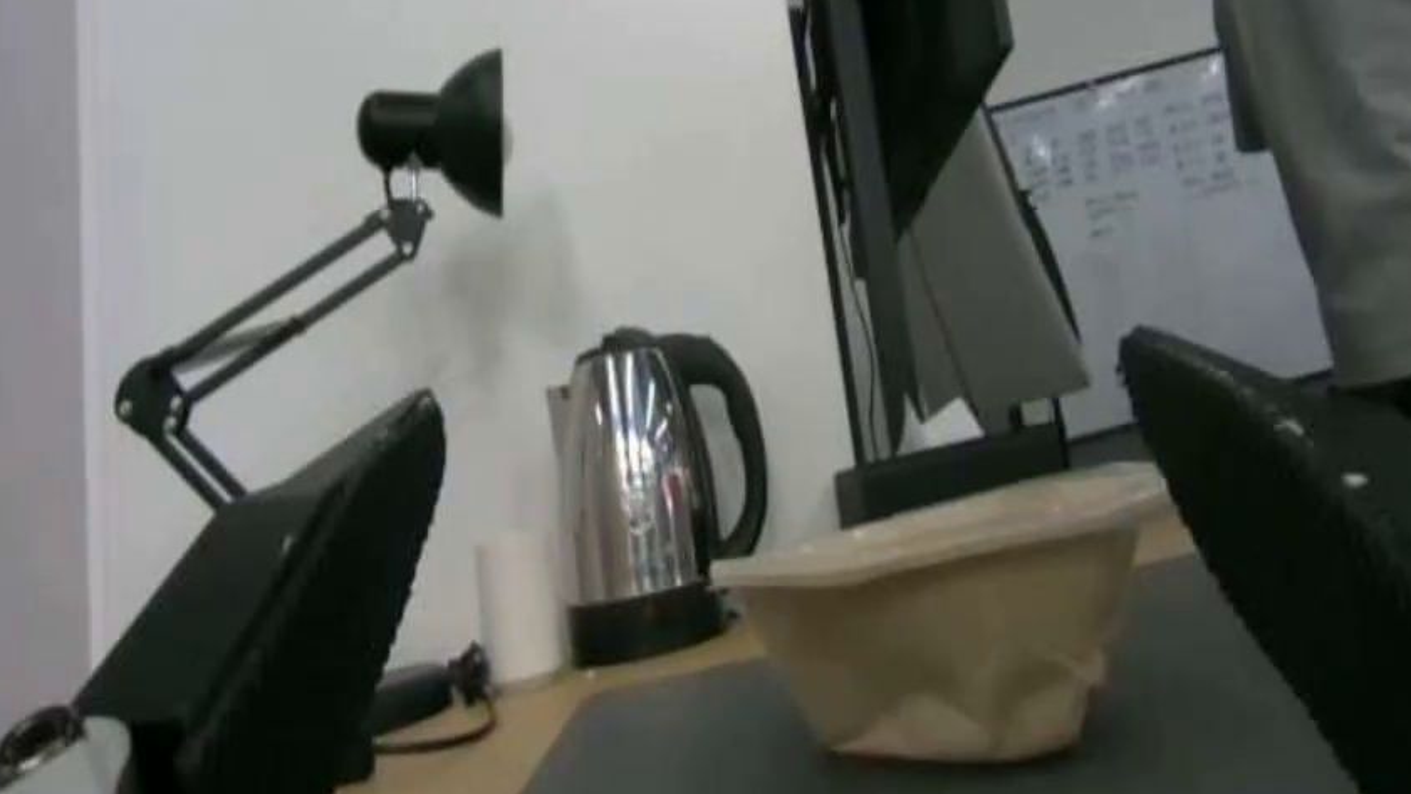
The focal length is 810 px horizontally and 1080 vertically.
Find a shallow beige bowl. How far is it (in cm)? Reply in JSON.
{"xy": [942, 633], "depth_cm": 28.3}
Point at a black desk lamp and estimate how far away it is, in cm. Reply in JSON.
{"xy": [450, 130], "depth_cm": 73.2}
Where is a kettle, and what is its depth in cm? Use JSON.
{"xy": [640, 519], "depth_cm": 74.4}
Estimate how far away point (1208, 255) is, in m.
2.65
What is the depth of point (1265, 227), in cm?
263.9
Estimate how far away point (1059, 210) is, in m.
2.71
